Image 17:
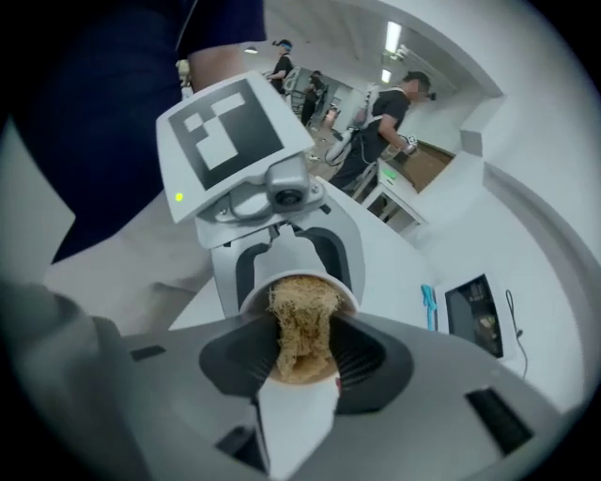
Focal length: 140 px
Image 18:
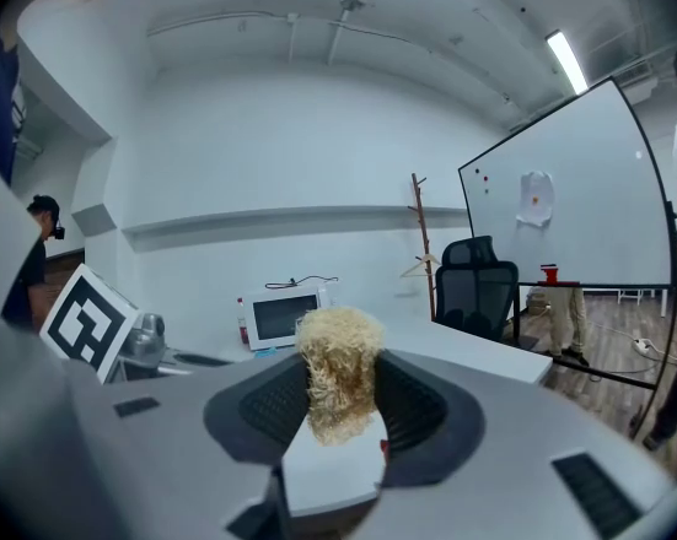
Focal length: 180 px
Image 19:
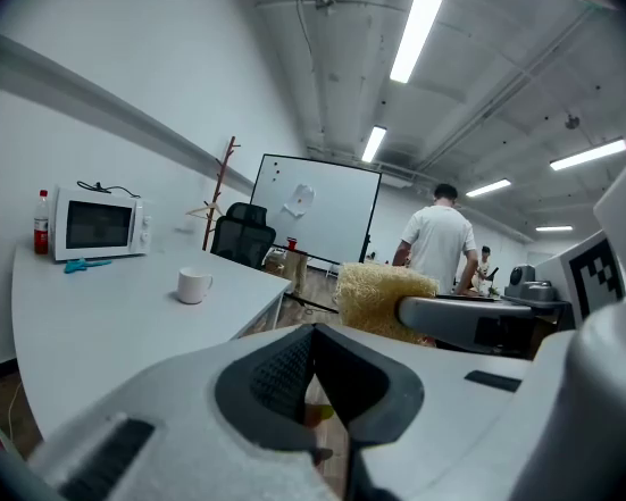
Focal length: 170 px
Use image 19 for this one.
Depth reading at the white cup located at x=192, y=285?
The photo places the white cup located at x=192, y=285 at a depth of 17.1 inches.
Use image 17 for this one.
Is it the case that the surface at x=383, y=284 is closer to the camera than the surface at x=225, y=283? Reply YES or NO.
NO
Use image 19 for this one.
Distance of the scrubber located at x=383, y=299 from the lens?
The camera sees the scrubber located at x=383, y=299 at a depth of 5.1 inches.
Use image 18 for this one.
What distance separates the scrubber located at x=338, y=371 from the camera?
The camera sees the scrubber located at x=338, y=371 at a depth of 3.9 inches.
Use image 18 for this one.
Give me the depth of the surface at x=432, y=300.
The range from the camera to the surface at x=432, y=300 is 50.1 inches.
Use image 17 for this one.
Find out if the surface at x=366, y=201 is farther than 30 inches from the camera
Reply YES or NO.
YES
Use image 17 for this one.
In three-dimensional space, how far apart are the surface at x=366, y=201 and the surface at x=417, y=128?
From the surface at x=366, y=201 to the surface at x=417, y=128 it is 122.1 inches.
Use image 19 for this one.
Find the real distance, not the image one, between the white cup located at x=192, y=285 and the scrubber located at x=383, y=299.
The distance of the white cup located at x=192, y=285 from the scrubber located at x=383, y=299 is about 20.0 inches.
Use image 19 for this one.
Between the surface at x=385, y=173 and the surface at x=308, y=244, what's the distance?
The actual distance between the surface at x=385, y=173 and the surface at x=308, y=244 is close to 141.0 inches.
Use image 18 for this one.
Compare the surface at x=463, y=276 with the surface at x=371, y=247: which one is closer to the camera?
Of the surface at x=463, y=276 and the surface at x=371, y=247, the one in front from the camera's view is the surface at x=463, y=276.
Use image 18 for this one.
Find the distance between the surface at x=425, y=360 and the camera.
The surface at x=425, y=360 has a depth from the camera of 3.2 inches.
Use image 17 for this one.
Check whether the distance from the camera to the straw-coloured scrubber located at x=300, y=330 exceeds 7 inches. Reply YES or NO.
NO
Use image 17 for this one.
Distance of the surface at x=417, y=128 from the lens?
The camera's distance to the surface at x=417, y=128 comes out to 84.6 inches.
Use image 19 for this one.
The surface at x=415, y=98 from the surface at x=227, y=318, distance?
Going straight from the surface at x=415, y=98 to the surface at x=227, y=318 covers 125.6 inches.
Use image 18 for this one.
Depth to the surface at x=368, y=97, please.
The surface at x=368, y=97 is at a depth of 49.5 inches.
